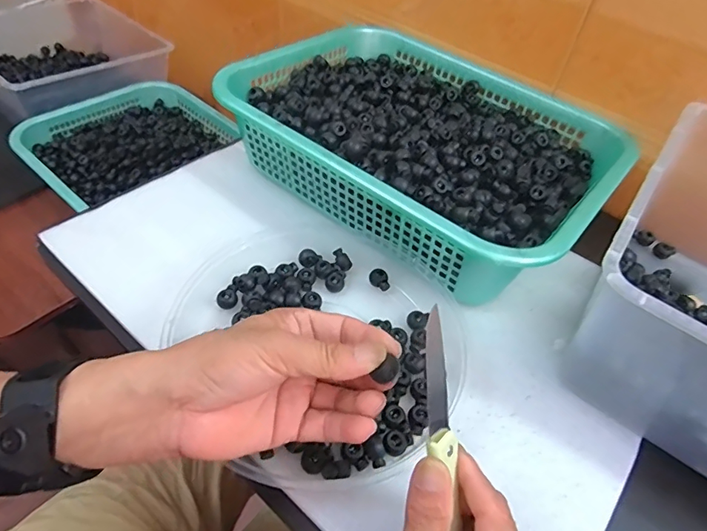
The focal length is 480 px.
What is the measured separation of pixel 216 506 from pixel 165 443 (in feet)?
1.084

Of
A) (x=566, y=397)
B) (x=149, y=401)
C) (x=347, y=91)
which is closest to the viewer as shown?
(x=149, y=401)

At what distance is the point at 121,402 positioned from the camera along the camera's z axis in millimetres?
253

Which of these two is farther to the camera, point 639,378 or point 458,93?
point 458,93

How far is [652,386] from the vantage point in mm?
344

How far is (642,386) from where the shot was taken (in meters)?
0.349

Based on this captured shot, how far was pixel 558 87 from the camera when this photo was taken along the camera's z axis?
549 millimetres

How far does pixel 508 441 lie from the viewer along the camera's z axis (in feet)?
1.187

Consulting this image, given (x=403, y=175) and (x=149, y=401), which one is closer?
(x=149, y=401)

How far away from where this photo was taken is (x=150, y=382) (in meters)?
0.253

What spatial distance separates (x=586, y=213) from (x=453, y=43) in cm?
33.4

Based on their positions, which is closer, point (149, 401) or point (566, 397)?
point (149, 401)

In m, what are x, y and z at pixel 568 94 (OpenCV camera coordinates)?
(0.244, -0.194, 0.545)

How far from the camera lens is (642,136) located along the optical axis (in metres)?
0.514

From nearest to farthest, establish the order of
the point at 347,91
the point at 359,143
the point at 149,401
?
the point at 149,401, the point at 359,143, the point at 347,91

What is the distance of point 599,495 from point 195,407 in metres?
0.283

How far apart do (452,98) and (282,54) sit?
21.0cm

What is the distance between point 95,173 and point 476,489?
2.305 ft

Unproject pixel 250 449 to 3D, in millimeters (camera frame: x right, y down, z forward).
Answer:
(-59, 106, 276)

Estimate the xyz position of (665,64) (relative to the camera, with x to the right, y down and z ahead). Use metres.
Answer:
(0.314, -0.202, 0.483)

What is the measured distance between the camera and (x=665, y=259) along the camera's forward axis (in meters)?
0.515

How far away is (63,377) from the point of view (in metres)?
0.262

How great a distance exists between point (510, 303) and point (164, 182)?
388mm
